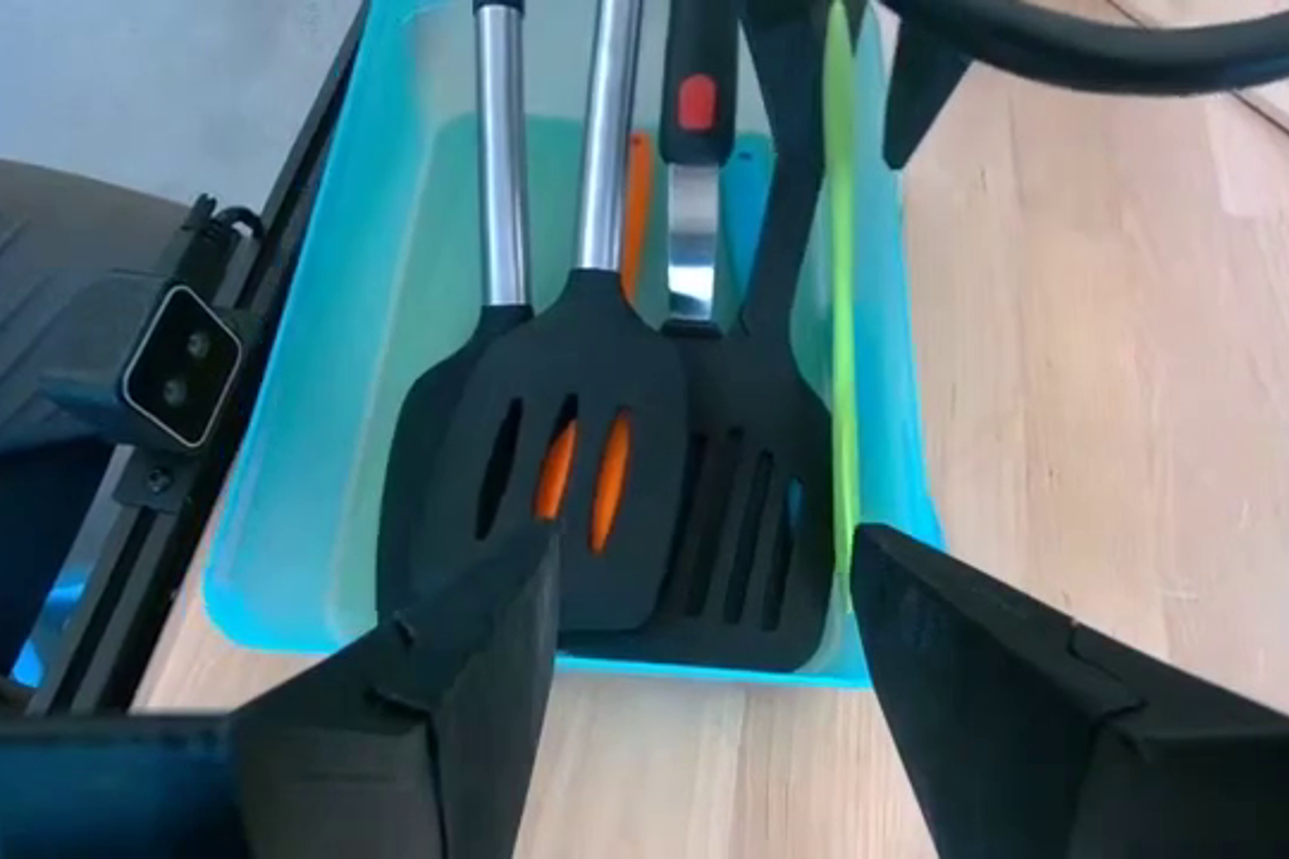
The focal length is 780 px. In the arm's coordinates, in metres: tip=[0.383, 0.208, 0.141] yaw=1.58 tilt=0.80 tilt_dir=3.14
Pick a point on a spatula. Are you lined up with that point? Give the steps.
Spatula: pixel (583, 368)
Where the gripper would land, going straight down: (665, 691)
Gap right in the image ≈ -0.028 m
Gap up in the image ≈ 0.100 m
Image right, in the arm's axes = (cos(yaw), sin(yaw)) = (cos(1.58), sin(1.58)) = (-0.009, 1.000)
Image up, in the arm's axes = (-sin(yaw), cos(yaw)) = (-1.000, -0.009)
Move = gap right × image right + gap up × image up = -0.028 × (-0.009, 1.000) + 0.100 × (-1.000, -0.009) = (-0.100, -0.029) m
Target = tip + move = (0.383, 0.208) + (-0.100, -0.029) = (0.283, 0.179) m
Length of the move = √((-0.100)² + (-0.029)²) = 0.104 m
Lined up (within 0.02 m)? 0.104 ≥ 0.02, so no
